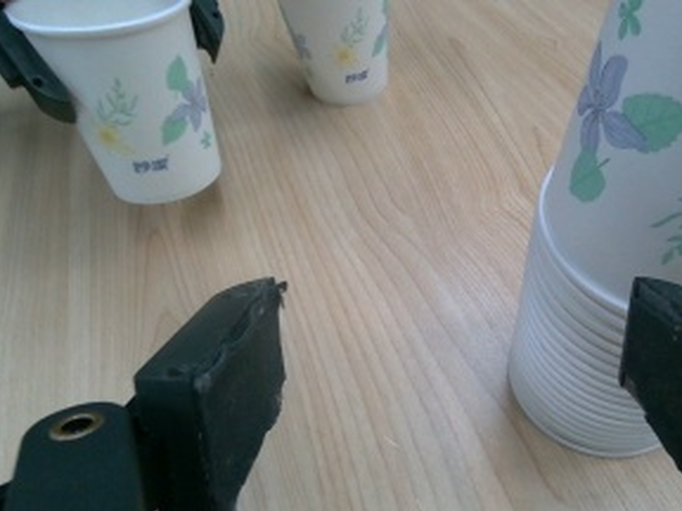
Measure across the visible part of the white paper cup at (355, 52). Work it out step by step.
True span ≈ 5.4 cm
Endpoints: (297, 52), (387, 52)
Apparent span = 387 − 297 = 90 px
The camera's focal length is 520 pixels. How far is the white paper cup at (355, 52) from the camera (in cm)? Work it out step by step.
Depth = focal length × true span / apparent span = 520 × 5.4 / 90 = 31.2 cm
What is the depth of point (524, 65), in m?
0.346
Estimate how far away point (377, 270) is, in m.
0.253
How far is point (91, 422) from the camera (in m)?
0.066
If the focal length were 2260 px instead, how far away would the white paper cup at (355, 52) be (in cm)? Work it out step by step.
Depth = focal length × true span / apparent span = 2260 × 5.4 / 90 = 135.6 cm
